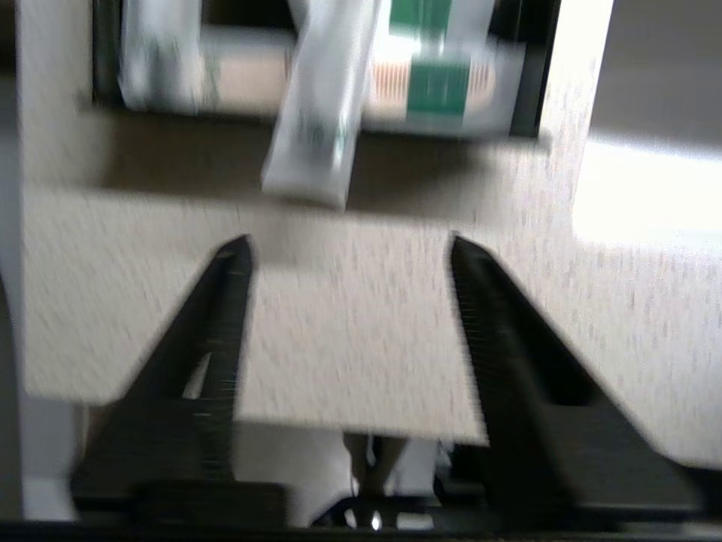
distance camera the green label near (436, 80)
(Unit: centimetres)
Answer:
23.6 centimeters
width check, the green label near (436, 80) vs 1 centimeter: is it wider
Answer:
Yes
